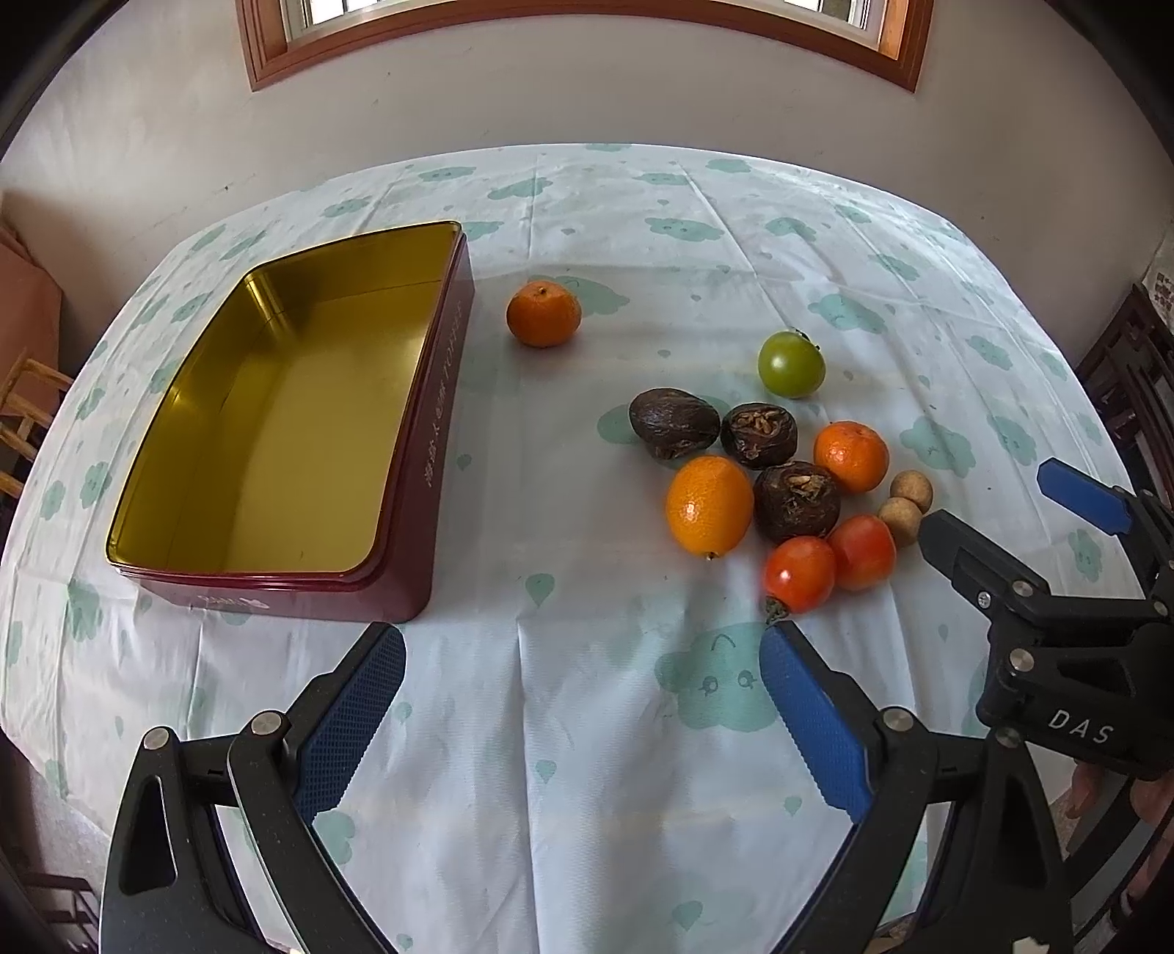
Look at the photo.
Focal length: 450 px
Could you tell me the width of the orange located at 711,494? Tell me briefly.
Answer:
I'd estimate 3.5 cm.
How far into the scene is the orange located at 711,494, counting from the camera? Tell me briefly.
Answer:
The depth is 16.4 cm.
